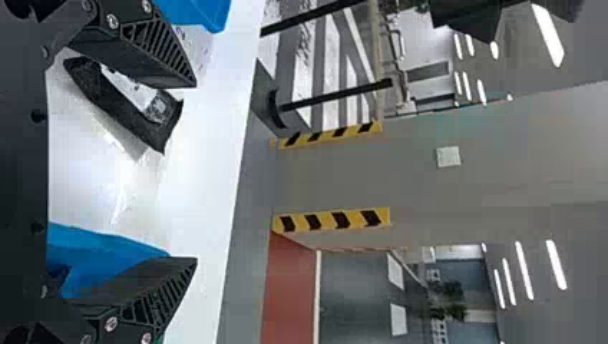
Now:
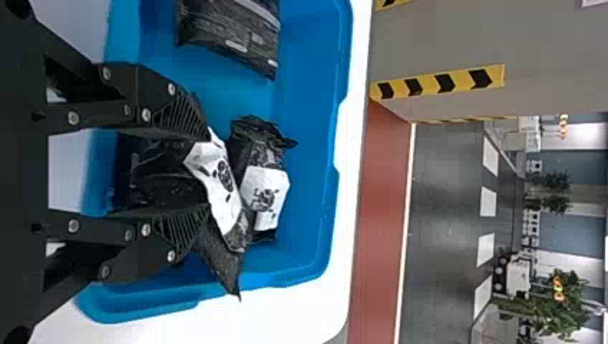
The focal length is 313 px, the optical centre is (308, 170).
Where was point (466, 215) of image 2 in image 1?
[379, 336]
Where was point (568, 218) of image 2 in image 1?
[468, 326]
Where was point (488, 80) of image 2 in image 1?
[377, 220]
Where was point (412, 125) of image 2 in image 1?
[317, 253]
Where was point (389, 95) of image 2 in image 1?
[291, 228]
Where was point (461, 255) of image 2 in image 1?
out of view
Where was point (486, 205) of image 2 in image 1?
[397, 323]
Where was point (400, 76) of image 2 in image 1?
[300, 211]
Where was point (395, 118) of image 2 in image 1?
[299, 247]
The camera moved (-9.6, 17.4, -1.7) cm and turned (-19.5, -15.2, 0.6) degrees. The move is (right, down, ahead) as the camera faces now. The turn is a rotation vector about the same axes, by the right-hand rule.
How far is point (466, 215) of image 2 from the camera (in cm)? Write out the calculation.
In image 1: (379, 336)
Lens distortion: small
Without the rotation = (379, 336) rotated by (19.5, 15.2, -0.6) degrees = (462, 224)
Shift in y = 224 - 215 = 9 px, too small to triangulate
Estimated depth: about 491.6 cm
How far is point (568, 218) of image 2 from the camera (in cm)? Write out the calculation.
In image 1: (468, 326)
Lens distortion: small
Without the rotation = (468, 326) rotated by (19.5, 15.2, -0.6) degrees = (566, 222)
Shift in y = 222 - 218 = 4 px, too small to triangulate
Estimated depth: about 985.5 cm
